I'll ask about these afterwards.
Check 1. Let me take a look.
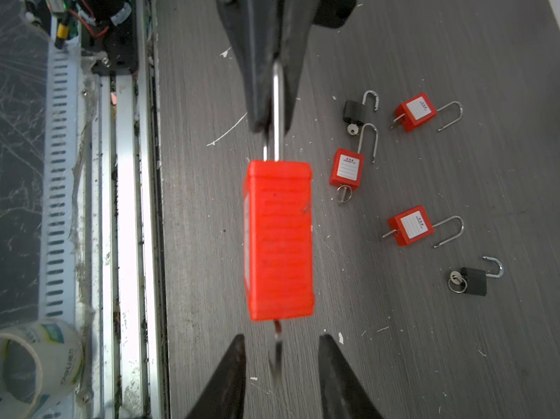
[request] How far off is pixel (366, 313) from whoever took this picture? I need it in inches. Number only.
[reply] 12.0
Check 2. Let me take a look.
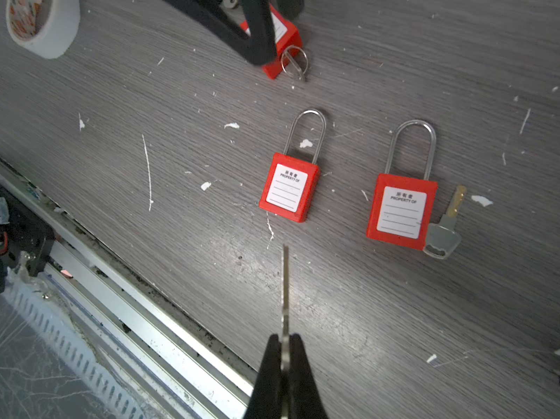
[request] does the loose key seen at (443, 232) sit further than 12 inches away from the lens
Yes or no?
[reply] No
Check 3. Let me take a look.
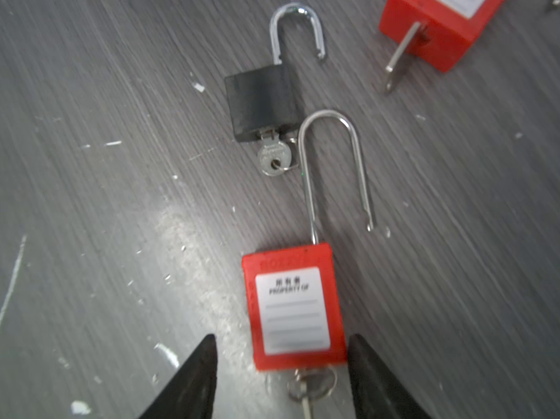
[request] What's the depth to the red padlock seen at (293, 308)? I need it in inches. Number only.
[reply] 3.8
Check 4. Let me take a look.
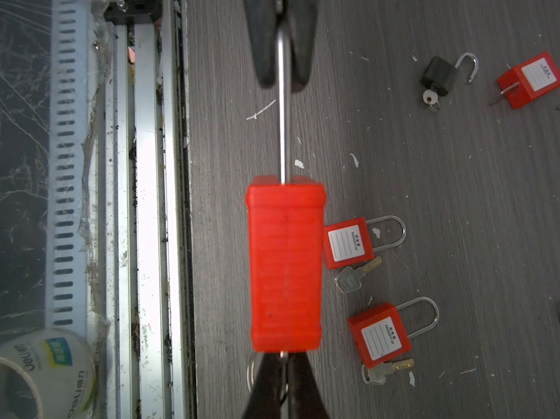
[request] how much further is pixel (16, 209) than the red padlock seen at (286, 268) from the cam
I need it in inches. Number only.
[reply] 7.0
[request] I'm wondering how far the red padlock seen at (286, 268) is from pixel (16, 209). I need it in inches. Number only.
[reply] 12.6
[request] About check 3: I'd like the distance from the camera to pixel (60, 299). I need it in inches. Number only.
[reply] 5.4
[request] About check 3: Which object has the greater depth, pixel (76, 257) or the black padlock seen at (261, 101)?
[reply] pixel (76, 257)
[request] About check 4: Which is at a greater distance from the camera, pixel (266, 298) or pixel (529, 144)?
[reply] pixel (529, 144)
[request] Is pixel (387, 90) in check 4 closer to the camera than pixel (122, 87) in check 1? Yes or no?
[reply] Yes
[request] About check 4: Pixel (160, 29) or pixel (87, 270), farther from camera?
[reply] pixel (160, 29)
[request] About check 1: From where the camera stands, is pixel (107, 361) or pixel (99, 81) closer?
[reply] pixel (107, 361)
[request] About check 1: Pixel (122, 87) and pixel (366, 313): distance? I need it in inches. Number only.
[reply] 17.6
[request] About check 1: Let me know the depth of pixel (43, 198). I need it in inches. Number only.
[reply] 11.9
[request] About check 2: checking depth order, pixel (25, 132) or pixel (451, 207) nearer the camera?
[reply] pixel (451, 207)
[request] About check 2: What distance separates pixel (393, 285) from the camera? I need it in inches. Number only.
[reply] 7.2
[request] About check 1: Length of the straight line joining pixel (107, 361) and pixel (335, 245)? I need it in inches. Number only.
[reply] 11.8
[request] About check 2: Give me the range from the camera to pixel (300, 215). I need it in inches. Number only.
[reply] 7.3
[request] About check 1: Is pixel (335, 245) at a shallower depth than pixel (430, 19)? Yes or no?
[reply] Yes
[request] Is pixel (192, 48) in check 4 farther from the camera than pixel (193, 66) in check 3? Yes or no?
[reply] Yes
